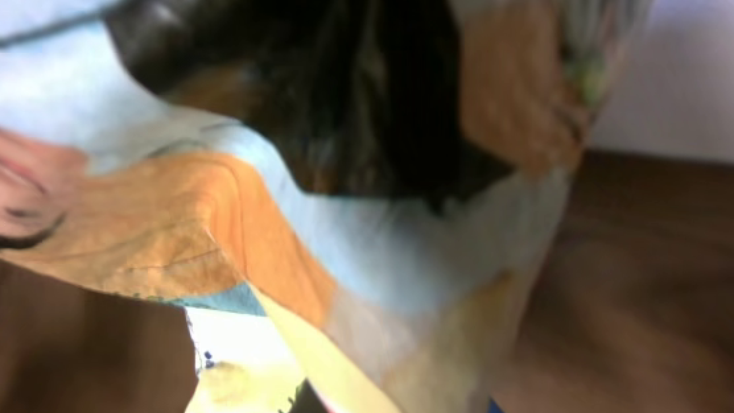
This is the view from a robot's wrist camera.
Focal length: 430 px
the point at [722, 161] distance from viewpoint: 11.2 inches.
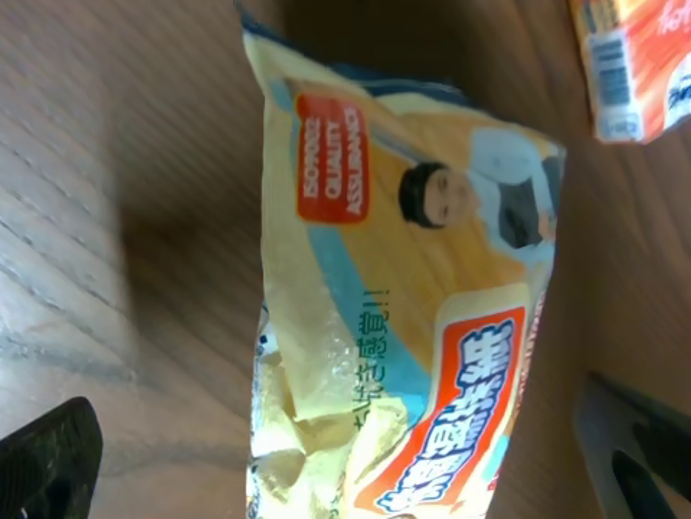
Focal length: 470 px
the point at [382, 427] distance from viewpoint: 5.0 inches.
